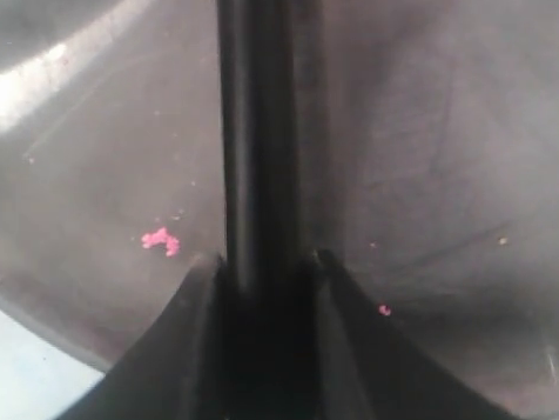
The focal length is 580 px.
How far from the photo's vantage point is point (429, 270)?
0.123 meters

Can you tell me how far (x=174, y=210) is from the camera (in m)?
0.128

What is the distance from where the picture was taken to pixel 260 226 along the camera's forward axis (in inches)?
4.39

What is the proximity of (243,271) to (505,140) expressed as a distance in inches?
2.26

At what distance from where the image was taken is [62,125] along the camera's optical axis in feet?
0.419

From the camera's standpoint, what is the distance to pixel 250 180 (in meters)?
0.112

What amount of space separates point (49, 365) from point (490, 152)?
119 millimetres

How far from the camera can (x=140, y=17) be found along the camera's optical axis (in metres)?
0.120

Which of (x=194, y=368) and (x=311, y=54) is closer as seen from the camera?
(x=194, y=368)

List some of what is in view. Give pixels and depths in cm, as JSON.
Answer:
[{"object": "steel plate", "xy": [22, 74], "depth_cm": 12.7}]

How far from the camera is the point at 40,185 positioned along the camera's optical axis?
0.430ft

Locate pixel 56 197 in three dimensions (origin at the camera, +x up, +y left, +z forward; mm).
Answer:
(3, 51, 131)

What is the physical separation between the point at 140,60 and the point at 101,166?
25 mm

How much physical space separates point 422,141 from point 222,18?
0.155ft

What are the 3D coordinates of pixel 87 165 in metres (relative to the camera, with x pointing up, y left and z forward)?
(0.010, 0.043, 0.129)

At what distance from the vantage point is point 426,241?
122mm

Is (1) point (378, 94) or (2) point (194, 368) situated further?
(1) point (378, 94)
